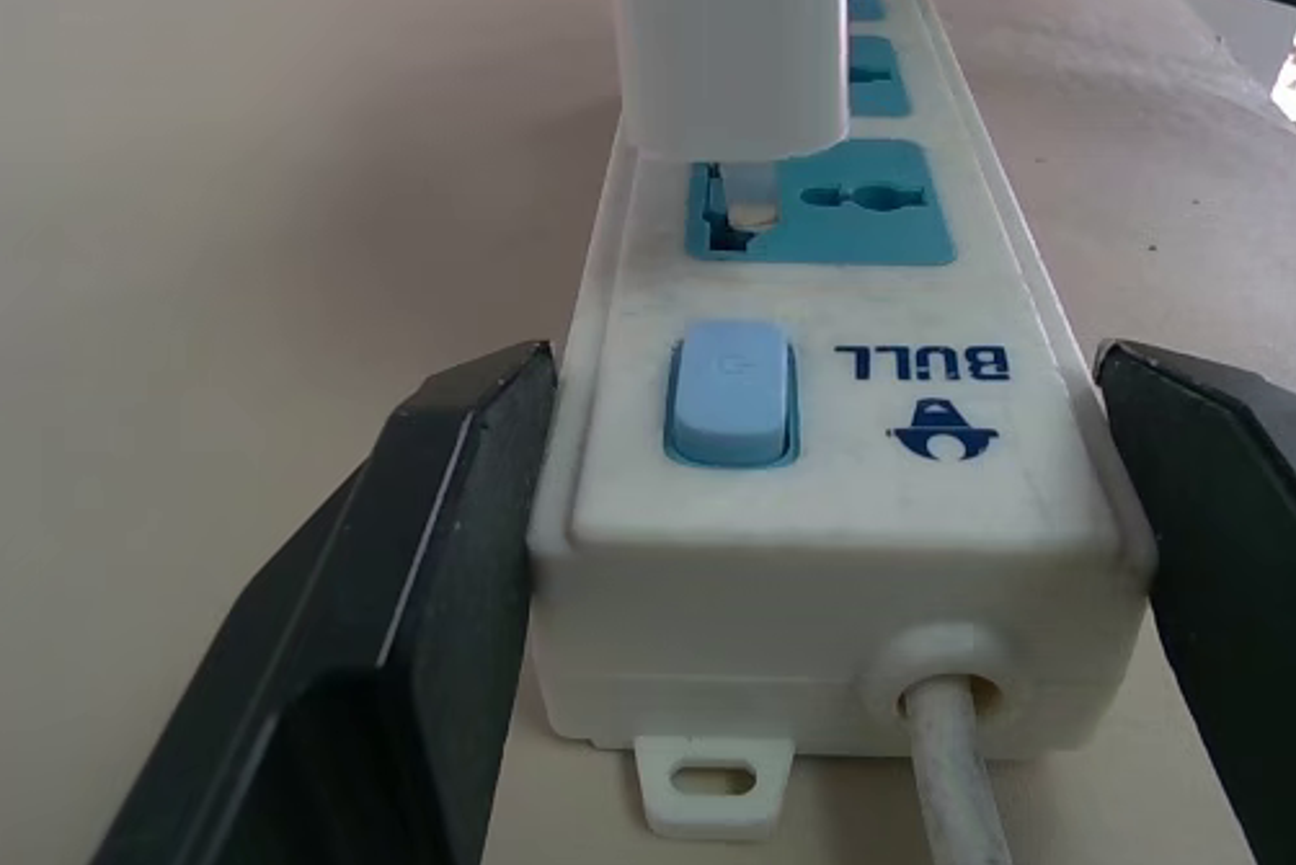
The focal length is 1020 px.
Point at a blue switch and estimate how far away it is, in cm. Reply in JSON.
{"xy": [734, 367], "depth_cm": 9.8}
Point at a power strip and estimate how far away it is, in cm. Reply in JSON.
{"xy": [941, 522], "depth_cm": 8.6}
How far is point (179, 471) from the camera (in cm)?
12.5
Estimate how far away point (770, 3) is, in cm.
9.2
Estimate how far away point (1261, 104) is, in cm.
25.2
